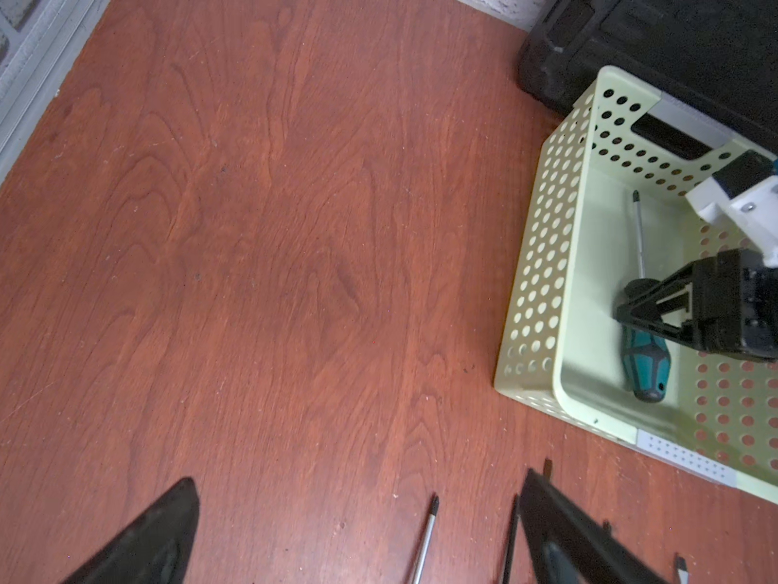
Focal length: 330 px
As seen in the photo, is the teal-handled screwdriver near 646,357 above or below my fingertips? Above.
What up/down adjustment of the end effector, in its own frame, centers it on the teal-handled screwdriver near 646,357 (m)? 0.088 down
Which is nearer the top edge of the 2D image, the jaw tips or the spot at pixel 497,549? The jaw tips.
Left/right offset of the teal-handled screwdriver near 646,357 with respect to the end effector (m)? 0.259 to the right
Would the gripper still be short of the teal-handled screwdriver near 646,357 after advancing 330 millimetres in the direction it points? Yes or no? No.
